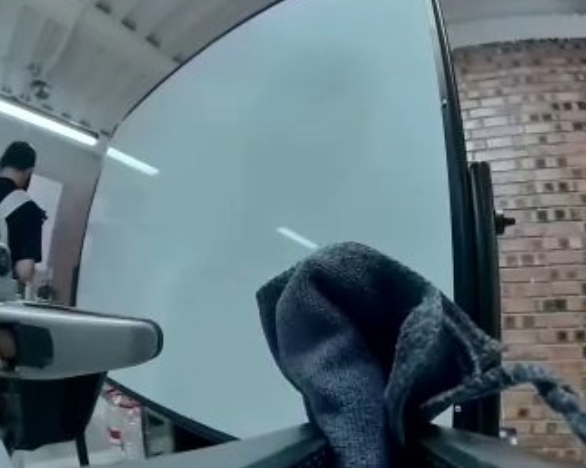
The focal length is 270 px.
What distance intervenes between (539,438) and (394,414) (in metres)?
1.17

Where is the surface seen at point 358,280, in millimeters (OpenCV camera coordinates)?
(22, 16, 93)

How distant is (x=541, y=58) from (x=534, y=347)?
145.1 centimetres

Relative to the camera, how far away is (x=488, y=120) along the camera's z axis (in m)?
1.06

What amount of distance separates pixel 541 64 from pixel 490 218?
1.55m

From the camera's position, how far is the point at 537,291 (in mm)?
739

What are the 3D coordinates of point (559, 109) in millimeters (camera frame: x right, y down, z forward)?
(1136, -656, 865)

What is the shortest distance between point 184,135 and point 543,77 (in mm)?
1551

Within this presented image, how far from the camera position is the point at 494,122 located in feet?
3.41

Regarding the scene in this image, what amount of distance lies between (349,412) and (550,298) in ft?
3.67

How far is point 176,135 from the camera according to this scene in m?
0.61

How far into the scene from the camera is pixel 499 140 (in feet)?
3.28

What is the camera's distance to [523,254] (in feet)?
2.67

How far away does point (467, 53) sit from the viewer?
48.70 inches

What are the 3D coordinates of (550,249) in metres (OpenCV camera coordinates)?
(0.957, 0.011, 0.752)

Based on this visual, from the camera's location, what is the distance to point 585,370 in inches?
21.03

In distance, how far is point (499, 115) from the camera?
1.03 m
